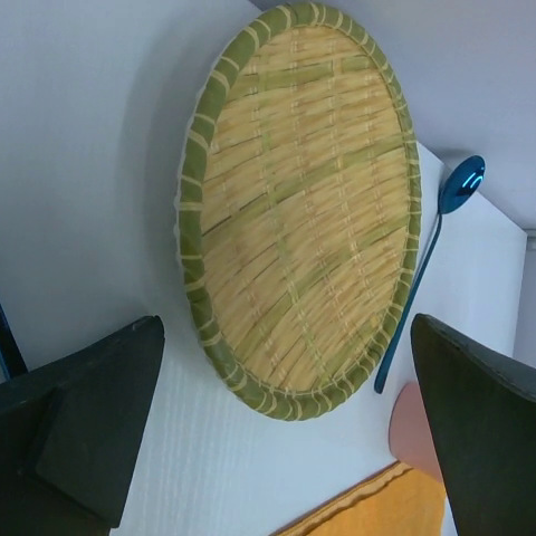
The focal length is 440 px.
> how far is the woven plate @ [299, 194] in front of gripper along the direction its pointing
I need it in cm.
That'd be 6.9cm.
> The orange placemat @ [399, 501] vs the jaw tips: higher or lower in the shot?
In the shot, the orange placemat @ [399, 501] appears lower than the jaw tips.
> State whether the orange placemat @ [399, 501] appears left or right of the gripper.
Right, no doubt.
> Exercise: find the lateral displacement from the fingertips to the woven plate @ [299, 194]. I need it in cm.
Maybe 0.6cm to the right.
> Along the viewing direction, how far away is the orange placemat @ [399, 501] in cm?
33.1cm or so.
